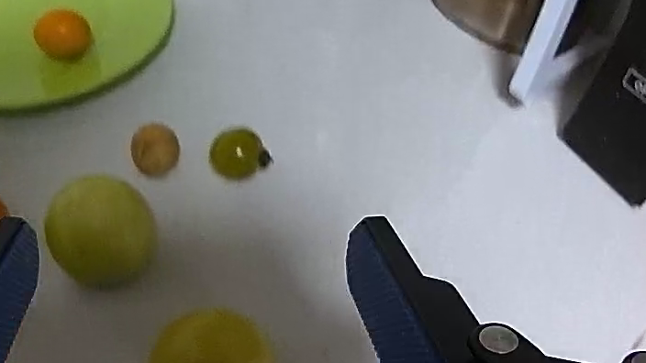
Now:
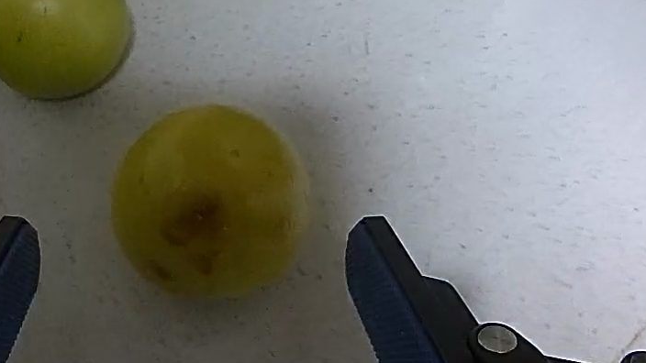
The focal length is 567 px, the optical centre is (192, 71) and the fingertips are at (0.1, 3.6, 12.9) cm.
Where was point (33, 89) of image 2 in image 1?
[87, 280]
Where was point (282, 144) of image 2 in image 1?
[268, 331]
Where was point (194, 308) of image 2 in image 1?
out of view
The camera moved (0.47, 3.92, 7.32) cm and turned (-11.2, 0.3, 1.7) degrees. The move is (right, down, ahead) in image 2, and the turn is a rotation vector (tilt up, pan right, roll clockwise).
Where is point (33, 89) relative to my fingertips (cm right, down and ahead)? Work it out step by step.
Match in image 1: (87, 280)
Lens distortion: too large to triangulate
Depth by eye ≈ 17.0 cm
Right of the camera = (x − centre x) × depth ÷ focal length = (33 − 192) × 17.0 ÷ 567 = -4.8 cm
Down from the camera = (y − centre y) × depth ÷ focal length = (89 − 71) × 17.0 ÷ 567 = 0.5 cm
From the fingertips = (right, down, depth) − fingertips = (-4.8, 0.5, 17.0) − (0.1, 3.6, 12.9) = (-4.9, -3.1, 4.1) cm
Is that point where the fingertips would close? no
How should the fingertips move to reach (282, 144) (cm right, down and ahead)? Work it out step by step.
Match in image 1: (268, 331)
Lens distortion: too large to triangulate
Depth by eye ≈ 12.7 cm
Right of the camera = (x − centre x) × depth ÷ focal length = (282 − 192) × 12.7 ÷ 567 = 2.0 cm
Down from the camera = (y − centre y) × depth ÷ focal length = (144 − 71) × 12.7 ÷ 567 = 1.6 cm
From the fingertips = (right, down, depth) − fingertips = (2.0, 1.6, 12.7) − (0.1, 3.6, 12.9) = (1.9, -2.0, -0.2) cm
Is that point where the fingertips would close? no
